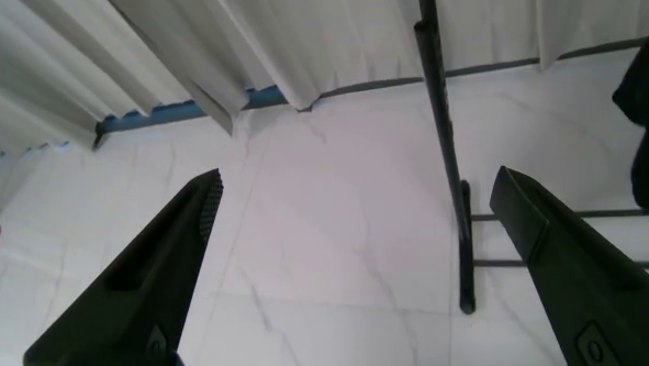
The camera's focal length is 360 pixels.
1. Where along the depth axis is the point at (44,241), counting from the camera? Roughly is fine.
roughly 191 centimetres
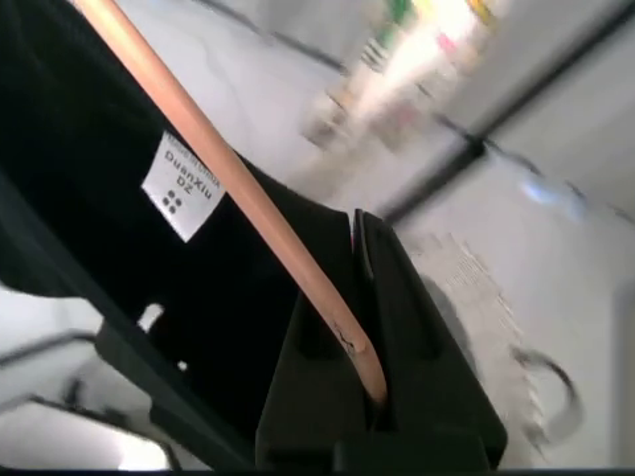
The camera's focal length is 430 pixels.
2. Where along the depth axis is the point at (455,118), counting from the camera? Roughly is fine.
roughly 138 centimetres
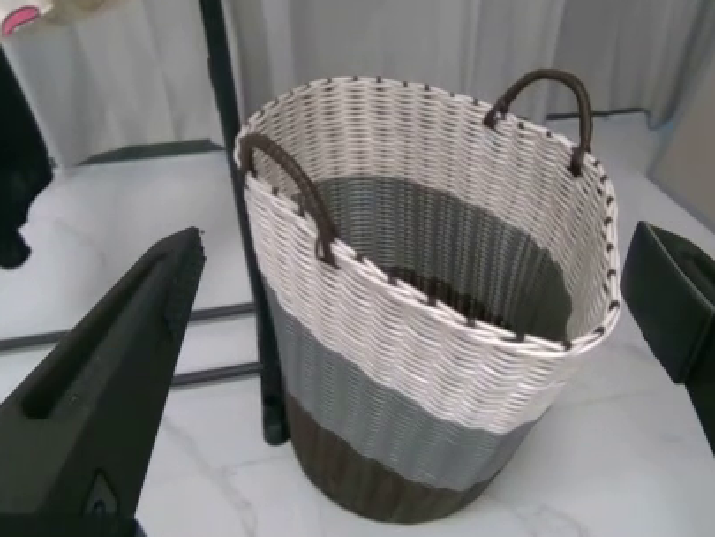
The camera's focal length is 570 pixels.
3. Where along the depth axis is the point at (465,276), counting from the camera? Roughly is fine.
roughly 85 centimetres
